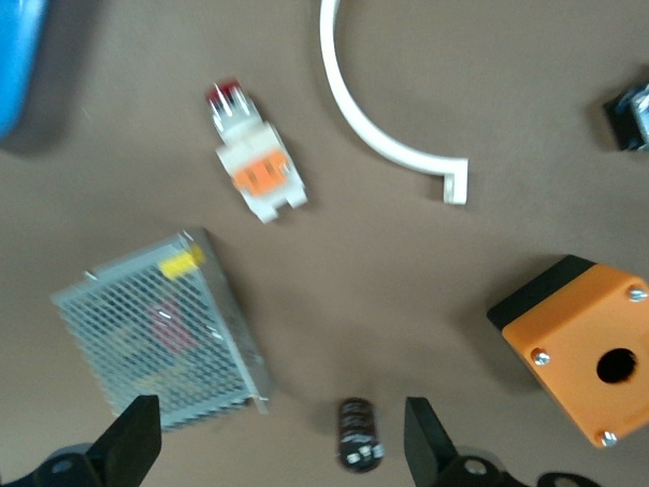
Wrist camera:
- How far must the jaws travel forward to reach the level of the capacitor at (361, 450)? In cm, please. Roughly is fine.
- approximately 9 centimetres
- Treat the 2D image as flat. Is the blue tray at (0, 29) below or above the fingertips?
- above
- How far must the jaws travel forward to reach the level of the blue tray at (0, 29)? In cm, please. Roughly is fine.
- approximately 12 centimetres
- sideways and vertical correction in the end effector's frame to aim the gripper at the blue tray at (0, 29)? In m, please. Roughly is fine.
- 0.19 metres to the left; 0.20 metres up
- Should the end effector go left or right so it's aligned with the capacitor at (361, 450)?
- right
